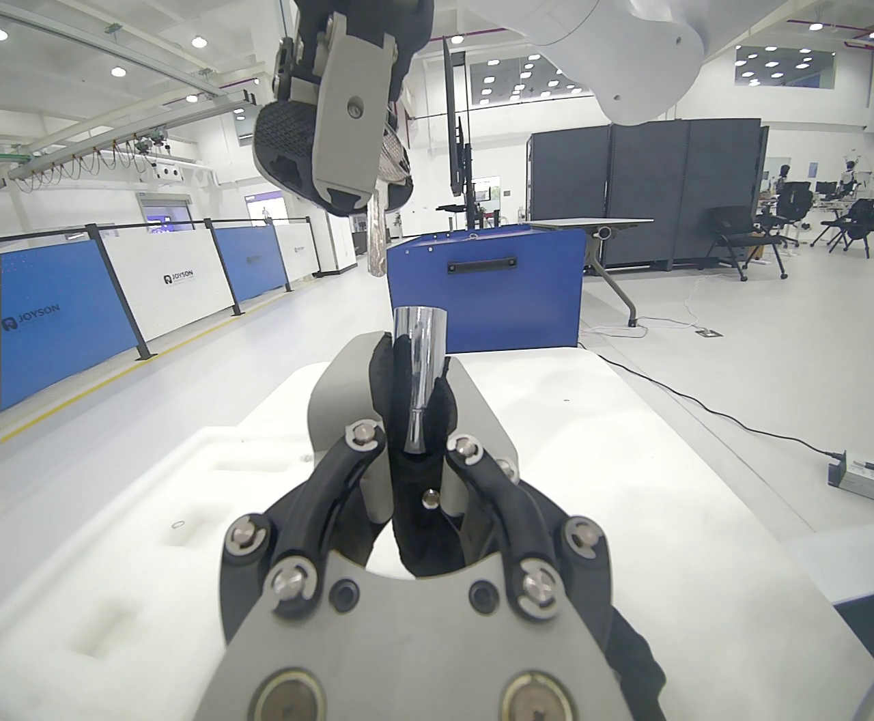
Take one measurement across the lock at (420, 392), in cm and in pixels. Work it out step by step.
Actual size ≈ 4.9 cm
Edges: (420, 306), (420, 452)
Size in the image = 452 − 306 = 146 px
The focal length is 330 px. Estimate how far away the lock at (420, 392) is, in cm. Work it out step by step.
Depth = focal length × actual size ÷ size in the image = 330 × 4.9 ÷ 146 = 11.1 cm
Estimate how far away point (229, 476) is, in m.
0.335
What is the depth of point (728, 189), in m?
3.358
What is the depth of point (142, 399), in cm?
215.2
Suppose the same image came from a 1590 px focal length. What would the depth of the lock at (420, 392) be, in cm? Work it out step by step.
Depth = focal length × actual size ÷ size in the image = 1590 × 4.9 ÷ 146 = 53.4 cm
